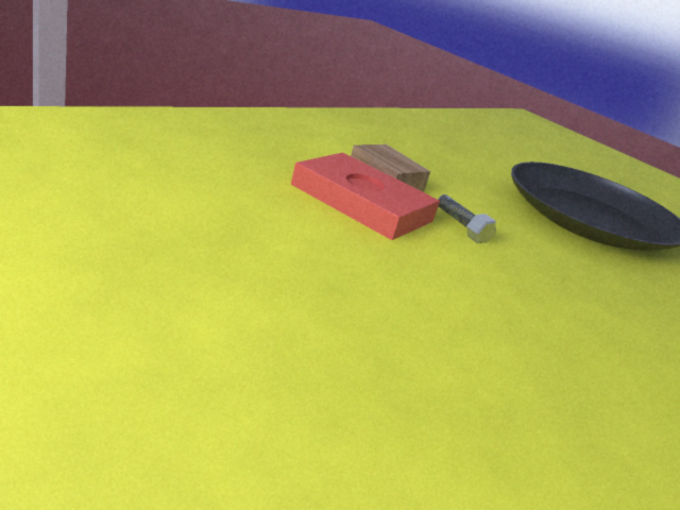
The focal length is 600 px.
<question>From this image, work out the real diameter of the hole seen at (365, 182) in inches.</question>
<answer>1.0</answer>
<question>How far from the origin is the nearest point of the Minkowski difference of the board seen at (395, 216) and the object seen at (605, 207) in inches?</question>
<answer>3.3</answer>
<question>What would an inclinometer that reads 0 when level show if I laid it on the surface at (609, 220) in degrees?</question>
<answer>0</answer>
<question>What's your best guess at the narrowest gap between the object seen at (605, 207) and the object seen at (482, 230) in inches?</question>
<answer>2.3</answer>
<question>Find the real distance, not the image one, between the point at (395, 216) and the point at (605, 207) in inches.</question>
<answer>9.2</answer>
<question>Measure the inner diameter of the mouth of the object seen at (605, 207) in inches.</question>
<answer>5.2</answer>
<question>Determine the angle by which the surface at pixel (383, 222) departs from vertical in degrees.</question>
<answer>0</answer>
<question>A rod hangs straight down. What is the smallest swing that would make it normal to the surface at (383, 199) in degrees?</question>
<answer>0</answer>
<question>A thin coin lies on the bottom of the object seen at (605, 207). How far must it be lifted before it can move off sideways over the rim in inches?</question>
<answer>0.6</answer>
